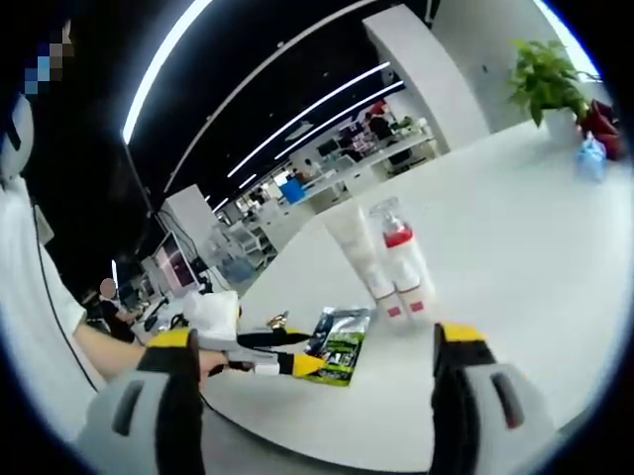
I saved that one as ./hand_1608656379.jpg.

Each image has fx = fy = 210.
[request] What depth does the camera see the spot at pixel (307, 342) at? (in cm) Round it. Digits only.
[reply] 34
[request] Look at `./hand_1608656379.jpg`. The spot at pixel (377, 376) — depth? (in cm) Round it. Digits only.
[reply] 21
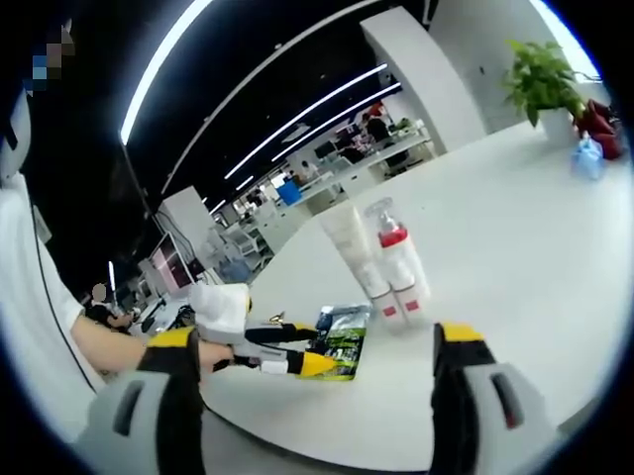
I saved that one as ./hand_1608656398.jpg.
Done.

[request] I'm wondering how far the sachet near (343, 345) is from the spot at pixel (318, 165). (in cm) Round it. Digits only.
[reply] 519
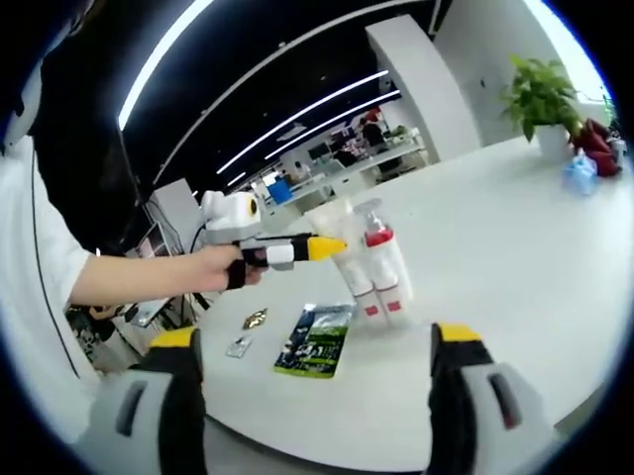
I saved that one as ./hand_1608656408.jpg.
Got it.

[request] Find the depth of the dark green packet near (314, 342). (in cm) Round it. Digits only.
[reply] 30
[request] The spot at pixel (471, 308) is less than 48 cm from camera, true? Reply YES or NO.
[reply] YES.
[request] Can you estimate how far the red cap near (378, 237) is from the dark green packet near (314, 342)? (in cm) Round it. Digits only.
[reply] 19
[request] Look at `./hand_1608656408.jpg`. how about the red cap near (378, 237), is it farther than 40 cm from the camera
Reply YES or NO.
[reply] NO.
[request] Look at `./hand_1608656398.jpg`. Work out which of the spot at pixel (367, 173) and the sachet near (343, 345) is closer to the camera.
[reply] sachet near (343, 345)
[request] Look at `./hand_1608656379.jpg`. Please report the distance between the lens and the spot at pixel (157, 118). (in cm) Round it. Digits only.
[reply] 177
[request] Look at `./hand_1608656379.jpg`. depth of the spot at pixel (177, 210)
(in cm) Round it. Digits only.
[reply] 390
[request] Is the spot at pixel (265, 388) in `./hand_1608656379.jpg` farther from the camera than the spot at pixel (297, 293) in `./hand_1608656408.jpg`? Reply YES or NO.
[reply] NO.
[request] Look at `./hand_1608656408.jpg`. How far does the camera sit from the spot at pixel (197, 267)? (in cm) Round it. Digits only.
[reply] 24
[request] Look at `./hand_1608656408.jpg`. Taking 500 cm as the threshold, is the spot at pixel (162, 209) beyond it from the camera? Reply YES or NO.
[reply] NO.
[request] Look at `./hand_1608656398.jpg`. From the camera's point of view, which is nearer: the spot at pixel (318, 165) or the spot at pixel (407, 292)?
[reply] spot at pixel (407, 292)
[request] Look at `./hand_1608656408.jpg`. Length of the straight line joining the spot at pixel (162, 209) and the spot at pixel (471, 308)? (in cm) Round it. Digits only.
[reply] 493
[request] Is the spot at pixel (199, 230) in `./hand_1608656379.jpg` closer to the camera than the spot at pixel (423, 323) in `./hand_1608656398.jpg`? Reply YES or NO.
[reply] NO.
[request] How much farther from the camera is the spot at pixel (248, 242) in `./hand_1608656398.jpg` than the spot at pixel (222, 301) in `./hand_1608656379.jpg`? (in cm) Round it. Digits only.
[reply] 328
